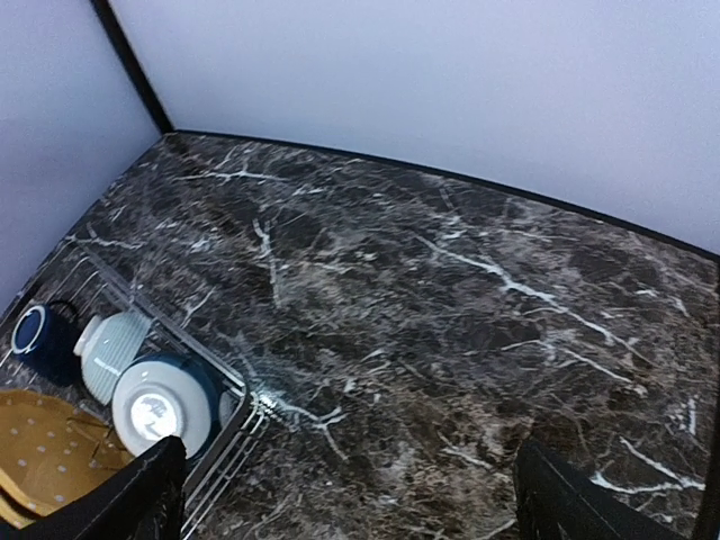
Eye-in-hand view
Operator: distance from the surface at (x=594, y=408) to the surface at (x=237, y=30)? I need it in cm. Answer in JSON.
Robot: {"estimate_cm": 70.7}
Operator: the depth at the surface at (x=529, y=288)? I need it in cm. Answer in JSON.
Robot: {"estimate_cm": 39.9}
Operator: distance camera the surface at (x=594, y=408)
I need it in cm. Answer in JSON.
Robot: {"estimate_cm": 30.4}
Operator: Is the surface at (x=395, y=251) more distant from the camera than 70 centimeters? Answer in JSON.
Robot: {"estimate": false}
